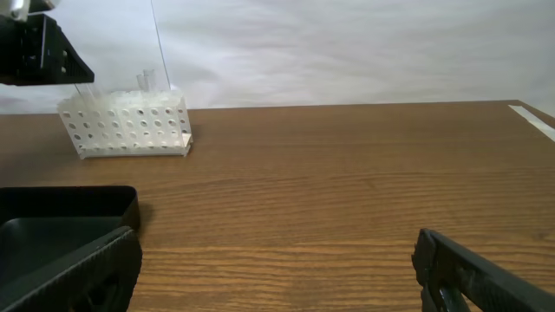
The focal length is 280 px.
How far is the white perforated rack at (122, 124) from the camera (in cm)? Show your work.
Real size ≈ 18.7 cm
Edges: (65, 125), (189, 122)
Apparent size = √((189 − 65)² + (125 − 122)²) = 124 px
Distance from the camera = focal length × real size / apparent size = 280 × 18.7 / 124 = 42.2 cm
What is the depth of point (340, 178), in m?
0.40
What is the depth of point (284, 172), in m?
0.42
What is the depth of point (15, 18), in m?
0.30
